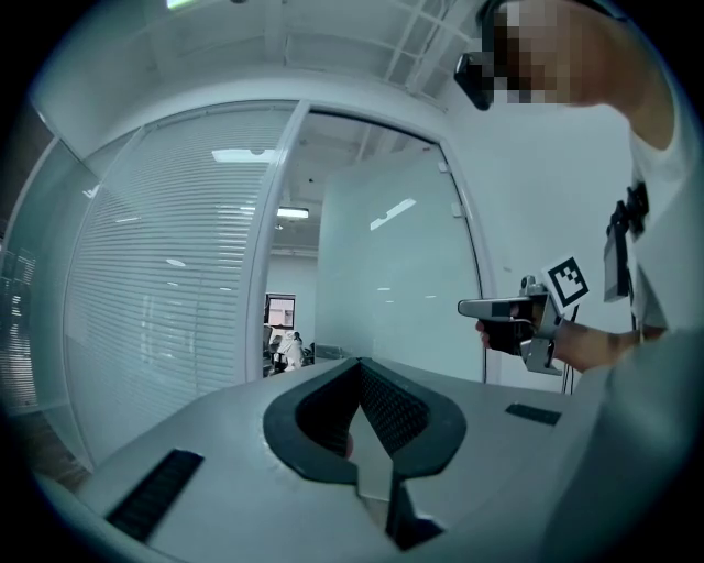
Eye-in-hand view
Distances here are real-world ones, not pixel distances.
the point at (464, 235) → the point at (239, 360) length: 1.12 meters.
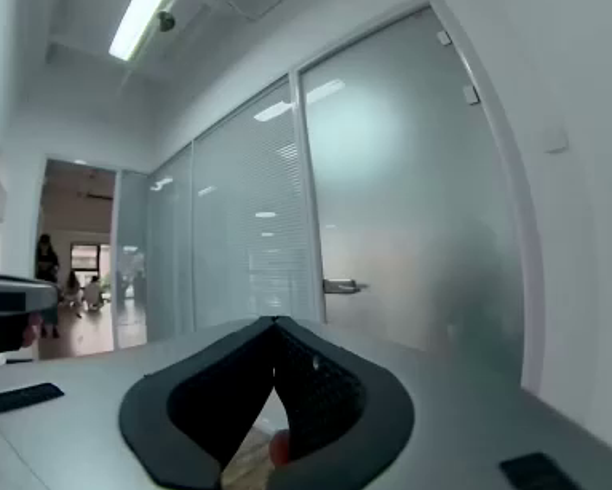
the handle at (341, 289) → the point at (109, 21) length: 2.90 meters.
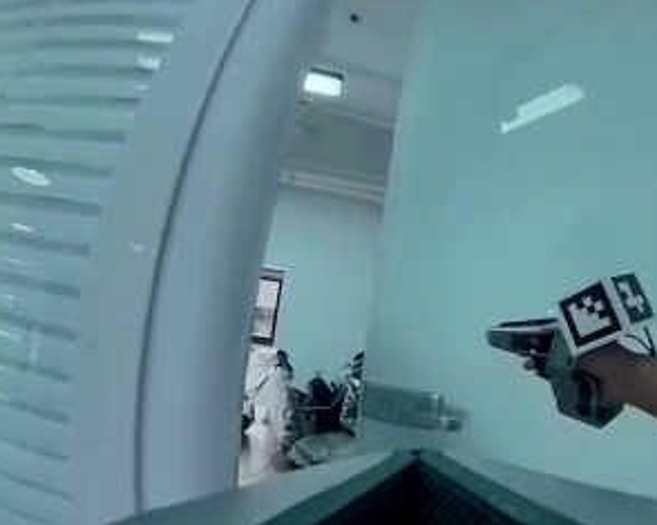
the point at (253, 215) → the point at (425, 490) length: 0.21 meters.
